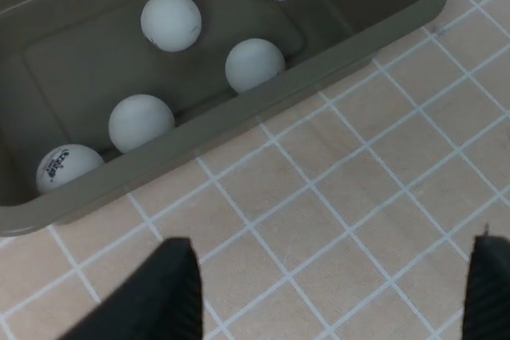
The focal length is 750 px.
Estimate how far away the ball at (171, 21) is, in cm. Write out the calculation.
Real span: about 3.9 cm
Opposite edges: (150, 0), (192, 42)
Apparent span = sqrt((192 - 150)^2 + (42 - 0)^2) = 59 px
Distance from the camera = focal length * real span / apparent span = 750 * 3.9 / 59 = 49.6 cm
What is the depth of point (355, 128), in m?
0.505
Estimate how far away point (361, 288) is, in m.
0.452
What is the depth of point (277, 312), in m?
0.441
